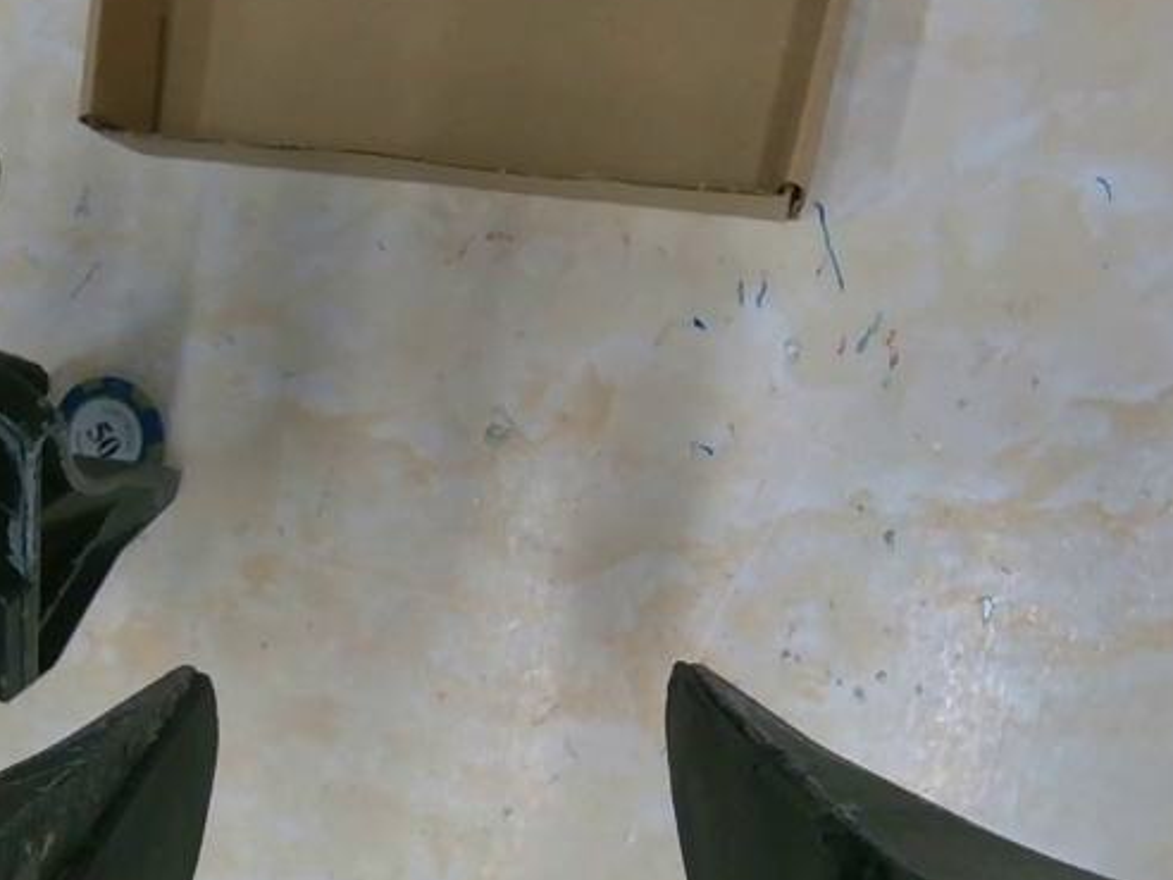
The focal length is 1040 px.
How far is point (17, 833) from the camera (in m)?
0.09
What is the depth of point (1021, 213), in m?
0.26
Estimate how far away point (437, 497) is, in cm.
30.5
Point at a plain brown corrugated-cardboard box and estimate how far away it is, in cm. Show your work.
Position in the image: (582, 82)
Edges: (84, 91), (828, 91)
Size in pixels = 828 - 84 = 744 px
Physical size ~ 20.0 cm
Distance = focal length * physical size / size in pixels = 1040 * 20.0 / 744 = 28.0 cm
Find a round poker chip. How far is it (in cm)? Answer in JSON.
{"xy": [106, 406], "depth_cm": 32.7}
